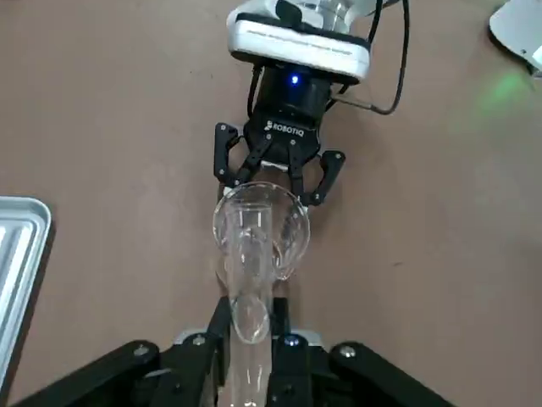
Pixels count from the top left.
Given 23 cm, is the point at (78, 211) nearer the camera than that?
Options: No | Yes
No

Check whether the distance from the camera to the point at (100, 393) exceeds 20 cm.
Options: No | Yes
No

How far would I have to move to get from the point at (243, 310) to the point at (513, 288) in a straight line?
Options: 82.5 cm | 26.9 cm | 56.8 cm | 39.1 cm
39.1 cm

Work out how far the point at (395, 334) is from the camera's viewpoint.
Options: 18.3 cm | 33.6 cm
33.6 cm

